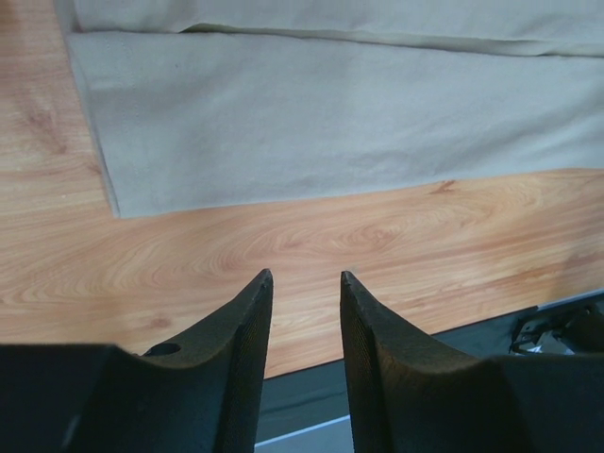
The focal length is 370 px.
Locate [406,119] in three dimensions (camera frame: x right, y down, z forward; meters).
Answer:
(0.069, -0.078, 0.261)

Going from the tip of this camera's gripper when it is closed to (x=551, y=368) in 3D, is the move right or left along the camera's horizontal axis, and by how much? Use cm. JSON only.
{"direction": "right", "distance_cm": 2.3}

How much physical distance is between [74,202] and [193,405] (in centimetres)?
22.2

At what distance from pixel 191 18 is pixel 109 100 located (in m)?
0.062

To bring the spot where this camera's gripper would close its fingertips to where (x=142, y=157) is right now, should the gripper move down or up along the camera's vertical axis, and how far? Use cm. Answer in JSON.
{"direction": "up", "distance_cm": 6.3}

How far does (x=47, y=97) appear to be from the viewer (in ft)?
0.630

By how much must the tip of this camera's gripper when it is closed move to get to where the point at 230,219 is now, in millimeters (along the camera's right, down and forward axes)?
(-55, -27, 118)

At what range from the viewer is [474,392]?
3.8 cm

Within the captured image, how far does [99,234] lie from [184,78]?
0.118 meters

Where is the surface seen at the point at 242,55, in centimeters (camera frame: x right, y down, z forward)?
(-3.8, -9.9, 20.8)

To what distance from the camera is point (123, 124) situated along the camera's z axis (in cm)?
20.4

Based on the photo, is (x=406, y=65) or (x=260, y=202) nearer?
(x=406, y=65)

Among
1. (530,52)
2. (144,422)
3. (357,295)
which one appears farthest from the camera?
(530,52)

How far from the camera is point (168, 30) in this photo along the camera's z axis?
0.627 feet

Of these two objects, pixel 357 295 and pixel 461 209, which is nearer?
pixel 357 295

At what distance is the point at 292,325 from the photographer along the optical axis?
0.353 metres

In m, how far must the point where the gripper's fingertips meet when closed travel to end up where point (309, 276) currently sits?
0.175

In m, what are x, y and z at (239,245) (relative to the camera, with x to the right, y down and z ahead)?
(-0.053, 0.013, 0.282)

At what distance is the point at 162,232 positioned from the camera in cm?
25.7

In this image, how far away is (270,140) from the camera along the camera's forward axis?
240 mm

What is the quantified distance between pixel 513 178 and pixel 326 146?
18.9cm

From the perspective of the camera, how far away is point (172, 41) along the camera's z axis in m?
0.194

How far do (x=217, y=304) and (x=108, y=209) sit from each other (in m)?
0.119

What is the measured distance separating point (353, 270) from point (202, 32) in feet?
0.726

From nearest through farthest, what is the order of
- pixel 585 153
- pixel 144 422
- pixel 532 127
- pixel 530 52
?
pixel 144 422, pixel 530 52, pixel 532 127, pixel 585 153

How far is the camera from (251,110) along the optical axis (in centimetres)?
22.6

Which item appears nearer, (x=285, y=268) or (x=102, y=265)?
(x=102, y=265)
